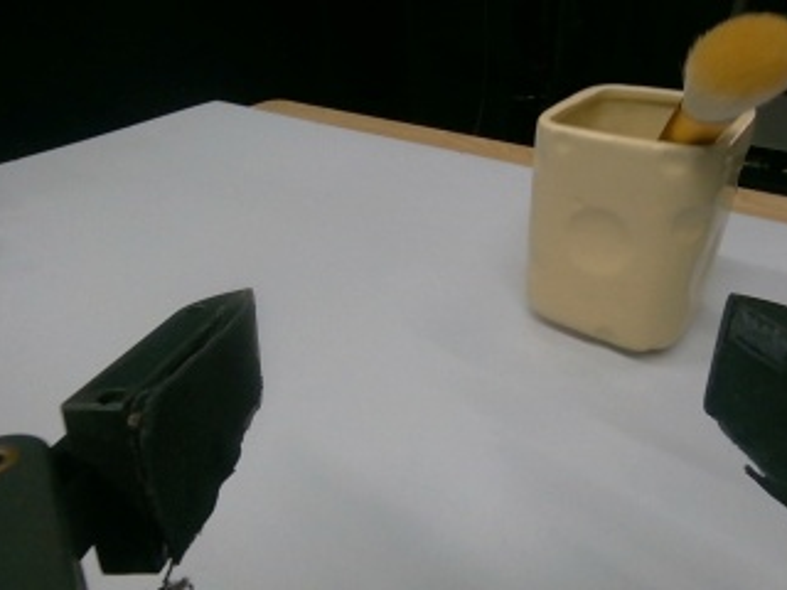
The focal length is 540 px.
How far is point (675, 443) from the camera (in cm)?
23.0
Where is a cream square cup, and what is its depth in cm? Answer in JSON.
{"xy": [630, 190], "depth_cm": 22.5}
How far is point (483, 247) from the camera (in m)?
0.374
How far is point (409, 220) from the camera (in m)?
0.411
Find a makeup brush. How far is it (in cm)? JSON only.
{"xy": [746, 57], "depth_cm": 17.2}
